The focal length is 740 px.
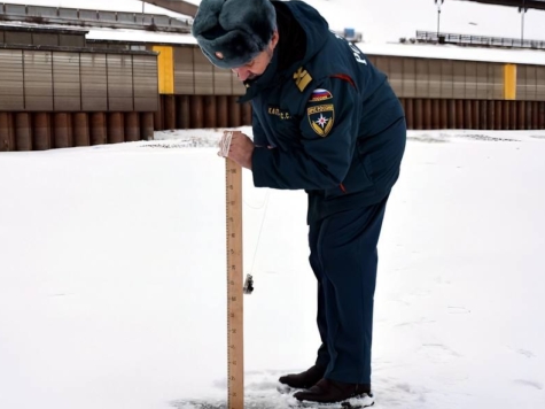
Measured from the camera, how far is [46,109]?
65.5 feet

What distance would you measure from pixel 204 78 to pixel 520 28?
49.2 metres

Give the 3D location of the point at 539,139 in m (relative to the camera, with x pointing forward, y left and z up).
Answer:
(25.41, -8.89, 2.17)

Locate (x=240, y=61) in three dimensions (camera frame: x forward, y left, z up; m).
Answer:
(2.74, 0.12, 0.53)

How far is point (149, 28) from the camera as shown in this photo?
35.6 m

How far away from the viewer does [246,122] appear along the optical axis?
1088 inches

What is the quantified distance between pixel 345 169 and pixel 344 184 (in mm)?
237

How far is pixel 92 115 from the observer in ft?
68.8

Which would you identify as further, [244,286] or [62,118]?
[62,118]

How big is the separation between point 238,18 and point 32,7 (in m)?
36.2

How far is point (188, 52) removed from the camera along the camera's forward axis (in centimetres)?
2571

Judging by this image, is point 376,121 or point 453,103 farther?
point 453,103

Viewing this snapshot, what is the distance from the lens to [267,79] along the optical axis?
9.48ft

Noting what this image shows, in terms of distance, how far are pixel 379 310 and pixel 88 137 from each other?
17.6 metres

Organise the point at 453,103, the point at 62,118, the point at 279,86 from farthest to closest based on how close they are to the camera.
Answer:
the point at 453,103 → the point at 62,118 → the point at 279,86

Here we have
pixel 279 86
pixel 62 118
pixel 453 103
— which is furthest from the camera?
pixel 453 103

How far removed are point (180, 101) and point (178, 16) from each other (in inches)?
859

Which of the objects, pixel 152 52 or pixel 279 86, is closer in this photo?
pixel 279 86

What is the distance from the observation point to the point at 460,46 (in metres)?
48.5

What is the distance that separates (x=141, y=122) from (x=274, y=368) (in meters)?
19.3

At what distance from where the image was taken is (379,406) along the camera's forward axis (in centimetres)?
317

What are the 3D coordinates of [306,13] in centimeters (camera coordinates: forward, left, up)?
(298, -14, 76)

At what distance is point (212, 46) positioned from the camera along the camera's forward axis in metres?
2.72
